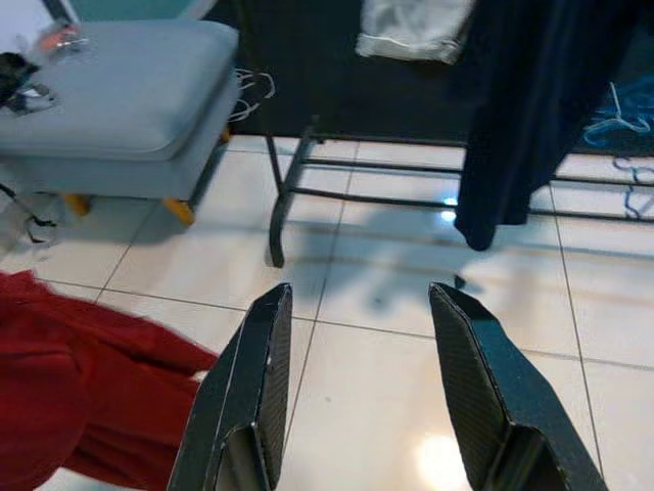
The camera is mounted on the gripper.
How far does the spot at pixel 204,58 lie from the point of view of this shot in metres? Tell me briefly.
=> Maybe 0.991 m.
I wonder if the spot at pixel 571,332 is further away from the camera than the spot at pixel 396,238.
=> No.
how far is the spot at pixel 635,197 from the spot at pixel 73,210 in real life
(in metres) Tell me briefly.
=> About 1.499 m.
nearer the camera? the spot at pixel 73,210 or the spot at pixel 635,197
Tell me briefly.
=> Looks like the spot at pixel 635,197.
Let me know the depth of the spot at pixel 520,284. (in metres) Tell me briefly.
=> Close to 0.921 m.
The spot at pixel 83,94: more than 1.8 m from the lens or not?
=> No.
